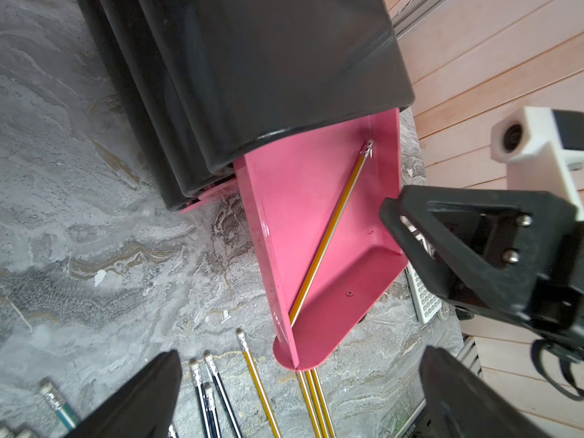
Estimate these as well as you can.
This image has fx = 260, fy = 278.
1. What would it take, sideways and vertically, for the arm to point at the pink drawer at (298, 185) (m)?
0.002 metres left; 0.014 metres up
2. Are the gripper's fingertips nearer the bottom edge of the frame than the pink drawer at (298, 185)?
yes
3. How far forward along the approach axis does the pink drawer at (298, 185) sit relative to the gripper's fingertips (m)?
0.128 metres
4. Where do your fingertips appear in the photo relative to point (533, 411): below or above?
above
